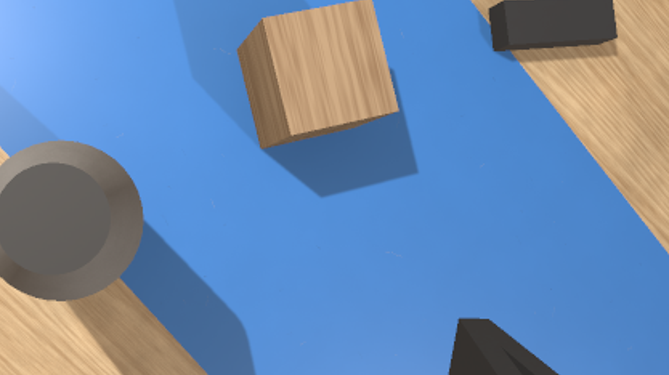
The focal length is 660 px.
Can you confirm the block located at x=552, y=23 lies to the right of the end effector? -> yep
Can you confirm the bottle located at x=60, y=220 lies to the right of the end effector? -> nope
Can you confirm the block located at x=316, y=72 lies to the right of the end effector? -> yep
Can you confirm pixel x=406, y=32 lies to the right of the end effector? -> yep
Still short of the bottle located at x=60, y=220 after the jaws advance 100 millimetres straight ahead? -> nope
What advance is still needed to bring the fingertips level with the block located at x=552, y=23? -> 315 millimetres
